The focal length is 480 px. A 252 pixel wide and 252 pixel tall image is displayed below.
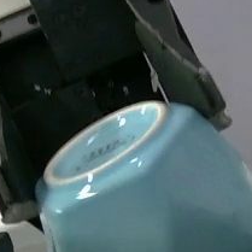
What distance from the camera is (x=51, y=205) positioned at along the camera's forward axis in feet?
0.461

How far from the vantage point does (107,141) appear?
156 millimetres

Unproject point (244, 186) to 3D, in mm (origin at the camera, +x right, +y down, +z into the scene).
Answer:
(37, 19, 145)

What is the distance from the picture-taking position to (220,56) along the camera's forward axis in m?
0.664

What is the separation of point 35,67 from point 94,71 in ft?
0.106

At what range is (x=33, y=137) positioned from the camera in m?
0.222

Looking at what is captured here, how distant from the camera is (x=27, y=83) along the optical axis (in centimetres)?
24.0

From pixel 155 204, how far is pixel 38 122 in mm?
109

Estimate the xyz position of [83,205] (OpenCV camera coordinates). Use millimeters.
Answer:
(-12, 23, 133)

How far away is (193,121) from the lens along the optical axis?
5.70 inches

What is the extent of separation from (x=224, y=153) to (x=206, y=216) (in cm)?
2.4

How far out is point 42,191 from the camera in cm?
15.0

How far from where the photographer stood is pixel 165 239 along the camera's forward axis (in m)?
0.129

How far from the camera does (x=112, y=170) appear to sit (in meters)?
0.133

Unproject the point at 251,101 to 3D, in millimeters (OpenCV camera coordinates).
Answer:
(182, -34, 688)

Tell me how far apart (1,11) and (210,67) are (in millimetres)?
460
